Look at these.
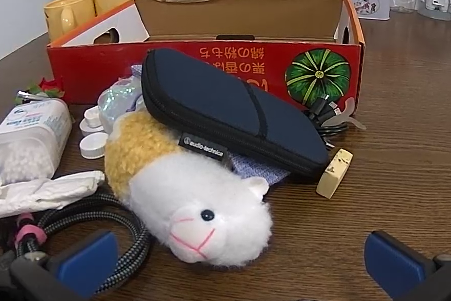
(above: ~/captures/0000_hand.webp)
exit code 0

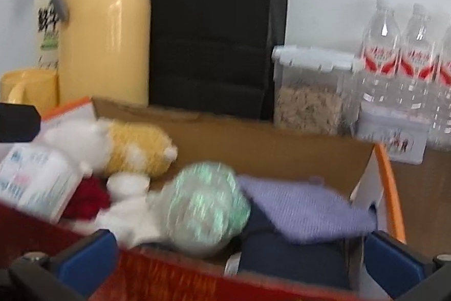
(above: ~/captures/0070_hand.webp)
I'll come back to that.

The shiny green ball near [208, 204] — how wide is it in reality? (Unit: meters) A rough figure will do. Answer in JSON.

{"value_m": 0.06}

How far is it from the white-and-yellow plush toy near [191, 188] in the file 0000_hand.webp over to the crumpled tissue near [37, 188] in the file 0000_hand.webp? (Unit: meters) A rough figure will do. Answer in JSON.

{"value_m": 0.12}

